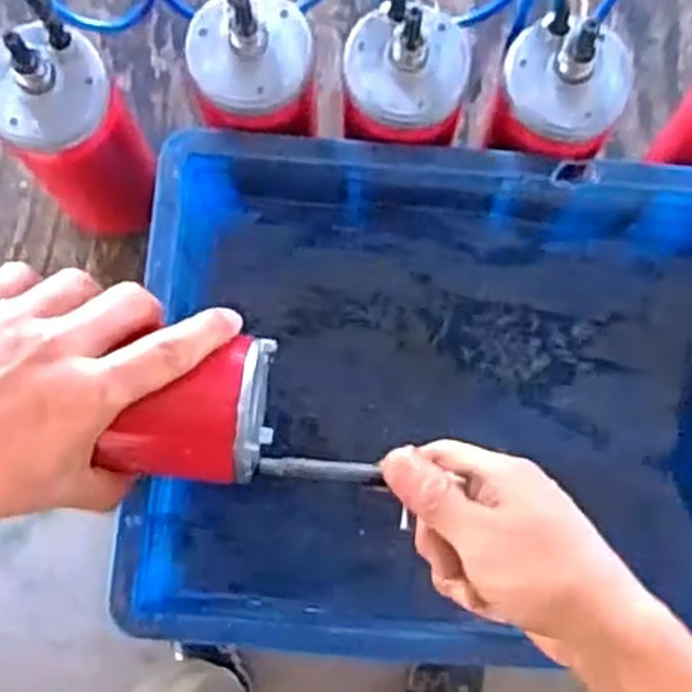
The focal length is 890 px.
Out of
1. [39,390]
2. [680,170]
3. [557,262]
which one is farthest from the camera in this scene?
[557,262]

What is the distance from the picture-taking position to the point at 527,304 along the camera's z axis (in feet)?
1.99

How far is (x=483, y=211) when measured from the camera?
0.59 m

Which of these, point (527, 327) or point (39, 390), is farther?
point (527, 327)

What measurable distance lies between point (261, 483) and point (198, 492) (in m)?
0.04

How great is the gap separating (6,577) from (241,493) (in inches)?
37.01

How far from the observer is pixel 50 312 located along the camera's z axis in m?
0.43

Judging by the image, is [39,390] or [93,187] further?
[93,187]

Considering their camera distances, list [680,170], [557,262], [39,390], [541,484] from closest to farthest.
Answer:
1. [39,390]
2. [541,484]
3. [680,170]
4. [557,262]

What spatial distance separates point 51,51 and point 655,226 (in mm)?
385

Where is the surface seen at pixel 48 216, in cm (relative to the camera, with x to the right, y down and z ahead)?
(-22.6, -9.8, 68.7)

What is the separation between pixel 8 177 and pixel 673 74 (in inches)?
20.53

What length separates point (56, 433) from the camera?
15.68 inches

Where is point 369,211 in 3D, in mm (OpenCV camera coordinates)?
(15, -88, 598)

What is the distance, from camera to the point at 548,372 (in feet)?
1.94

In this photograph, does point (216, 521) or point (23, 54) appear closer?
point (23, 54)

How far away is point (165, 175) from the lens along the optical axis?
1.766 ft

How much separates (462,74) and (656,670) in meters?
0.34

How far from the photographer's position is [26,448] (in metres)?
0.39

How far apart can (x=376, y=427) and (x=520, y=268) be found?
0.14 metres

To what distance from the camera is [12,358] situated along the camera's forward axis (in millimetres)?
403

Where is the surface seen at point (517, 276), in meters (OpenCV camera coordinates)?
(0.115, -0.046, 0.605)

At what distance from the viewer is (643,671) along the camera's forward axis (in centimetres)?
38.8
